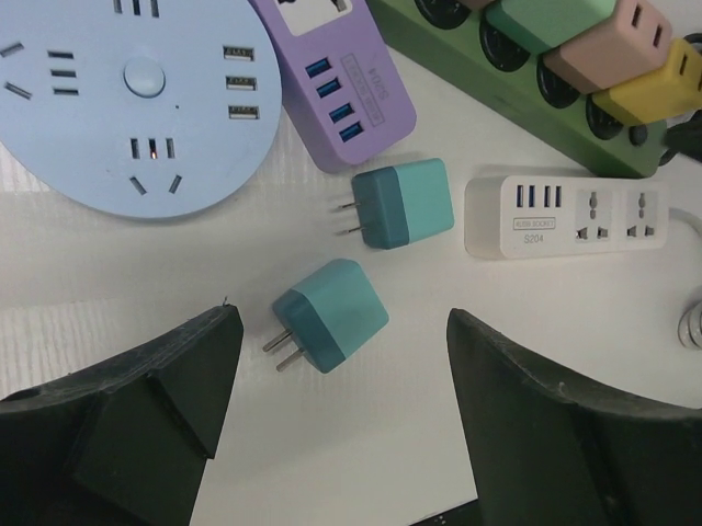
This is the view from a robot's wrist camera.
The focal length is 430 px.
To put the round blue socket hub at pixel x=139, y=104 where the green power strip at pixel x=516, y=87 is, should it go right or left in the photo?
=> right
Answer right or left: where is the round blue socket hub relative to the white power strip at pixel x=520, y=216 in the photo?
=> left
Benchmarked against the round blue socket hub, is the green power strip at pixel x=516, y=87 farther or closer from the viewer's standpoint?
=> farther
Relative to the white power strip at pixel x=520, y=216, is the round blue socket hub farther from or closer to the camera?
=> closer
If someone slid the green power strip at pixel x=516, y=87 over to the white power strip at pixel x=520, y=216, would it travel up or down in the frame?
=> down
